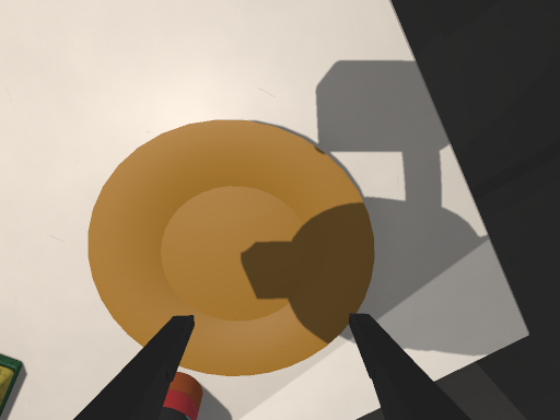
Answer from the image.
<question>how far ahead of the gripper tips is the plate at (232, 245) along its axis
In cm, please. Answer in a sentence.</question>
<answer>Along the gripper's pointing direction, the plate at (232, 245) lies ahead of the fingertips by 6.9 centimeters.</answer>
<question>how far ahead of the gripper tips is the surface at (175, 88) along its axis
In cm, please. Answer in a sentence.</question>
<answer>Along the gripper's pointing direction, the surface at (175, 88) lies ahead of the fingertips by 7.3 centimeters.</answer>
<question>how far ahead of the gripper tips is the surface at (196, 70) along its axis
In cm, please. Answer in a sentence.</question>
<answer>Along the gripper's pointing direction, the surface at (196, 70) lies ahead of the fingertips by 7.3 centimeters.</answer>
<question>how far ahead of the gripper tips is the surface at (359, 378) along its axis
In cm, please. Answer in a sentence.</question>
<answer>Along the gripper's pointing direction, the surface at (359, 378) lies ahead of the fingertips by 7.5 centimeters.</answer>
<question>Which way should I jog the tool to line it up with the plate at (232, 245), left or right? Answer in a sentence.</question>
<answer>To bring the tool in line with the plate at (232, 245), nudge it left.</answer>
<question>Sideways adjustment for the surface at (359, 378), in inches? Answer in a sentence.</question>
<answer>With respect to the gripper tips, the lateral displacement of the surface at (359, 378) is 2.7 inches right.</answer>
